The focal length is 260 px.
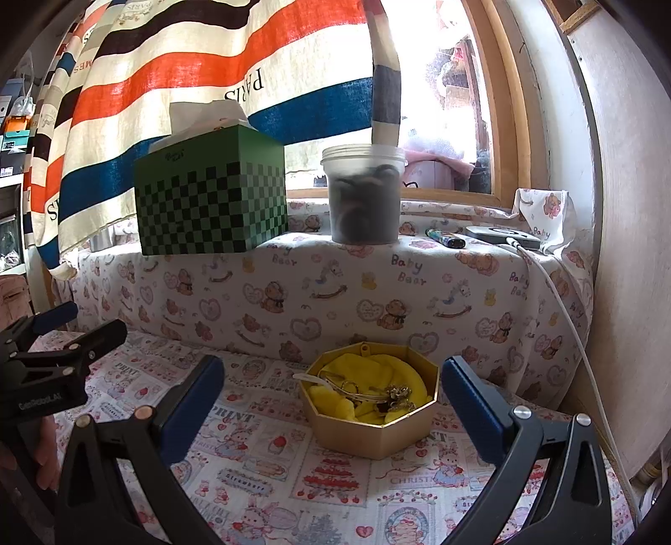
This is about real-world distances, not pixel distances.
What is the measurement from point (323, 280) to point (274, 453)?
175mm

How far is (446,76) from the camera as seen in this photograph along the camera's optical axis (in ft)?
1.150

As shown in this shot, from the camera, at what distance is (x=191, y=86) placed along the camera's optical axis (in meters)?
0.267

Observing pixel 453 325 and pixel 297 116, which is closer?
pixel 453 325

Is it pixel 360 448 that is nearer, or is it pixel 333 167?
pixel 360 448

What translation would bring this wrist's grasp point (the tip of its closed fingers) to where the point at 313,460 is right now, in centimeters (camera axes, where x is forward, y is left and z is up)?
(3.9, 1.7, -10.5)

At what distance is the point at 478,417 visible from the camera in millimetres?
64

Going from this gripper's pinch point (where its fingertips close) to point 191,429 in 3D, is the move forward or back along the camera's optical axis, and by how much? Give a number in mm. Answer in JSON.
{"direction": "back", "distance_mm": 63}

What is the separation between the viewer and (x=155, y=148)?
9.46 inches

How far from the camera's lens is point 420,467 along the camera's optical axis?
15.0 centimetres

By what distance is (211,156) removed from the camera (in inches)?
8.60

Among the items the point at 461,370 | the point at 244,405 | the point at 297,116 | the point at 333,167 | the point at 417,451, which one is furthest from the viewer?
the point at 297,116

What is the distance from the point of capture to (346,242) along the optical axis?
273mm

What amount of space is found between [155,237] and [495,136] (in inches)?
21.01

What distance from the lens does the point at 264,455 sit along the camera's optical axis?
0.557 ft

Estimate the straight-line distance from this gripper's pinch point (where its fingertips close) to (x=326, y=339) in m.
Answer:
0.162

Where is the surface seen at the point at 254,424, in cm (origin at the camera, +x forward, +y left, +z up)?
(20.3, 7.3, -13.1)

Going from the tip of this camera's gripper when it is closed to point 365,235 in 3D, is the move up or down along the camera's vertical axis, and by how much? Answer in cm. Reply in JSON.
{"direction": "up", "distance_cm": 8.6}

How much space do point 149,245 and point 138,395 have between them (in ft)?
0.620

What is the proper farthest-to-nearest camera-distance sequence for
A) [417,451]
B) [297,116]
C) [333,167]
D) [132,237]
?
[132,237] → [297,116] → [333,167] → [417,451]

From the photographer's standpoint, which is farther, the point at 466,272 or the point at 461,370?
the point at 466,272

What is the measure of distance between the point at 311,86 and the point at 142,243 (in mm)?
295

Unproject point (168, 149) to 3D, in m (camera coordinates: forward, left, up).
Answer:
(0.221, 0.189, 0.154)

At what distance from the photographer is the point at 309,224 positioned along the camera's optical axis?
0.364 m

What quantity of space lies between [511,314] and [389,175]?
20.6 cm

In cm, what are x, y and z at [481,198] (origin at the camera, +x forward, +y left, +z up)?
(35.2, -24.0, 13.8)

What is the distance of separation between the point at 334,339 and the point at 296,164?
9.40 inches
